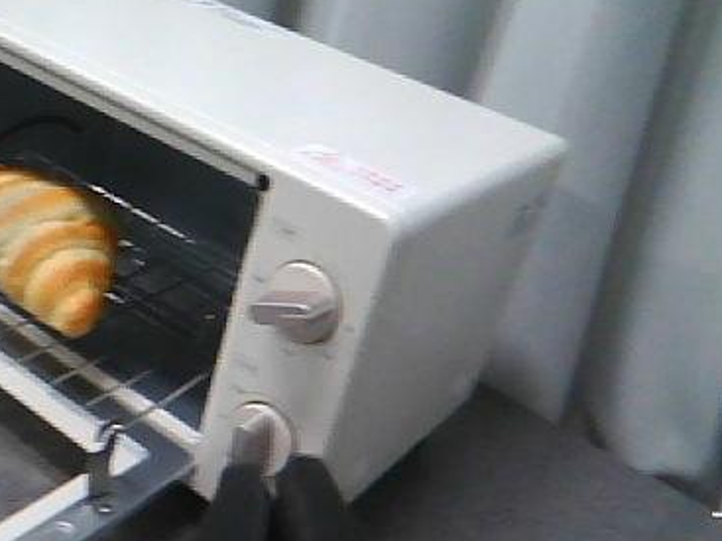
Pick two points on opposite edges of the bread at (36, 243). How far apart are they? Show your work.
True span ≈ 6.8 cm
Edges: (16, 302), (58, 184)
Span in the image = √((58 − 16)² + (302 − 184)²) = 125 px
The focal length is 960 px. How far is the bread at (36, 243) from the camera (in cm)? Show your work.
Depth = focal length × true span ÷ span in the image = 960 × 6.8 ÷ 125 = 52.2 cm
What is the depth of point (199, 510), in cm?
51.2
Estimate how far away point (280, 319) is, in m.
0.412
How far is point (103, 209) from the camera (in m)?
0.531
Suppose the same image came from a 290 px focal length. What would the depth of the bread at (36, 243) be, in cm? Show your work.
Depth = focal length × true span ÷ span in the image = 290 × 6.8 ÷ 125 = 15.8 cm
